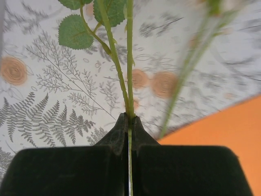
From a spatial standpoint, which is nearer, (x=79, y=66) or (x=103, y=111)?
(x=79, y=66)

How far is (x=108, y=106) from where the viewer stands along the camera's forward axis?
24.0 cm

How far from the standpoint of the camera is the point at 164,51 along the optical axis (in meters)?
0.213

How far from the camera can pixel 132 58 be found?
21.6 cm

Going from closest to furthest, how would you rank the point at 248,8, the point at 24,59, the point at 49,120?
the point at 248,8
the point at 24,59
the point at 49,120

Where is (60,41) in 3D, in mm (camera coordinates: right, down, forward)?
(-91, -76, 212)

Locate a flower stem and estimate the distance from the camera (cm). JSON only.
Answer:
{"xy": [129, 61], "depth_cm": 21.7}

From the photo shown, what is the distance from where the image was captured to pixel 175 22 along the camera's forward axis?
201 millimetres

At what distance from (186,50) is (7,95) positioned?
26.7 centimetres

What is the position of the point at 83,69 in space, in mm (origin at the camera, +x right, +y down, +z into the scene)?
(-64, -40, 223)

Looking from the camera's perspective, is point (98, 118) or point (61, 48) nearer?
point (61, 48)

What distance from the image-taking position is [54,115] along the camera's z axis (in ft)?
0.810

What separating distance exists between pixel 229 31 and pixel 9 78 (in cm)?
30.9

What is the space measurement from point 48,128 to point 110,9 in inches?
7.87

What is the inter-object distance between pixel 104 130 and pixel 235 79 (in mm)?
205

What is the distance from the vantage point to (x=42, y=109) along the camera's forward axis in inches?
9.61

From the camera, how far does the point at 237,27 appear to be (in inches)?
7.92

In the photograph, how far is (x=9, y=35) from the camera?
0.692 ft
